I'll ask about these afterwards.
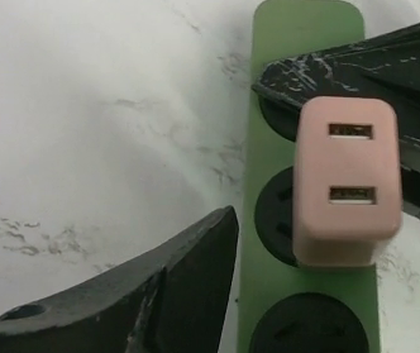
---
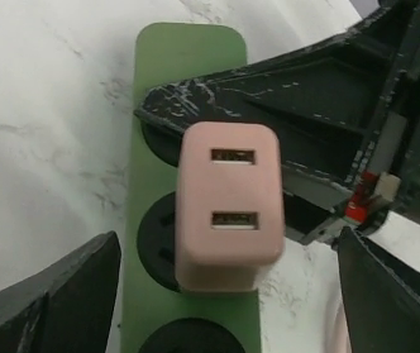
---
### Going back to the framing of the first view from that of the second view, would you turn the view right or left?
Left.

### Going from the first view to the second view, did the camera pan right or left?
Right.

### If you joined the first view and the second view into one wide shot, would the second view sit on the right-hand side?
Yes.

